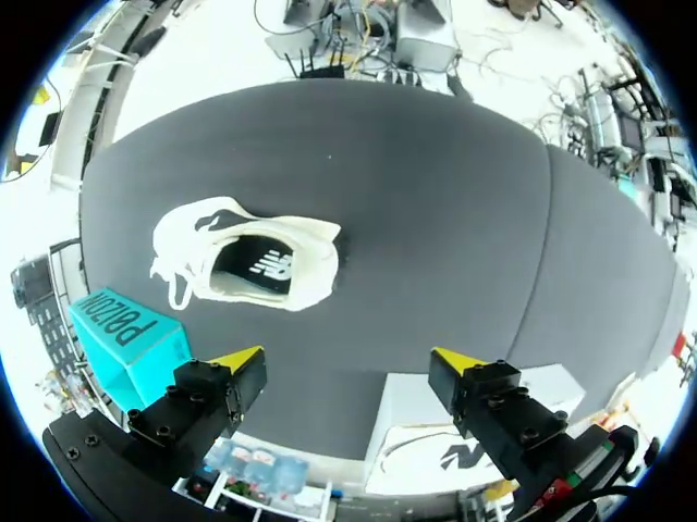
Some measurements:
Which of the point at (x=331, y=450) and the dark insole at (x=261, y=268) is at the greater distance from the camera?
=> The point at (x=331, y=450) lies farther out.
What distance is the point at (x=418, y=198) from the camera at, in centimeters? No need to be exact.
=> About 25 cm.
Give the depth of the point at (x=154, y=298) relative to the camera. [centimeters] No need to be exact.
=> Depth: 34 cm.
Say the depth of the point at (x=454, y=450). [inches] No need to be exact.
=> Estimated at 12 in.
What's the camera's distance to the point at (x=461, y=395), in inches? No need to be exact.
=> 3 in from the camera.
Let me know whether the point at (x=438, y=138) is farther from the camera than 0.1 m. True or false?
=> true
